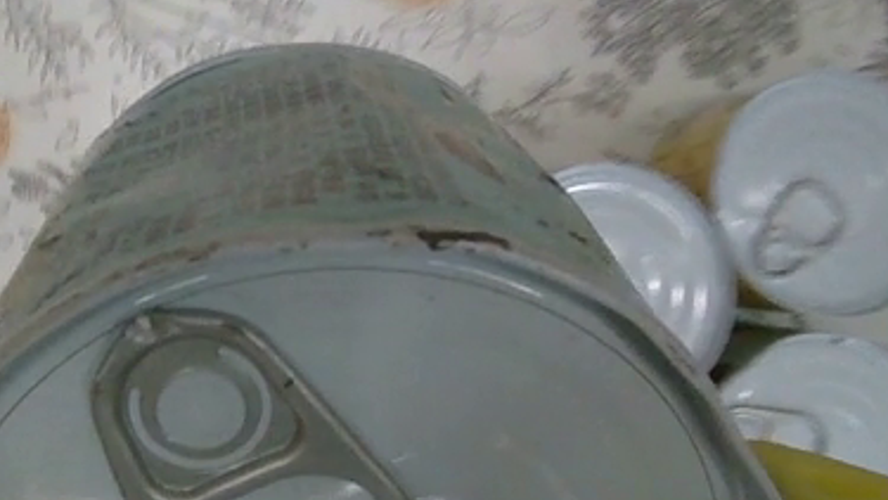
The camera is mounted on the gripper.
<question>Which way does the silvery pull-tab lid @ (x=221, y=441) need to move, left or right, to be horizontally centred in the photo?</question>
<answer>Right.</answer>
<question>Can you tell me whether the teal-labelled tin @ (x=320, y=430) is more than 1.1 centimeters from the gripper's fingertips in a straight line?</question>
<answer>Yep.</answer>
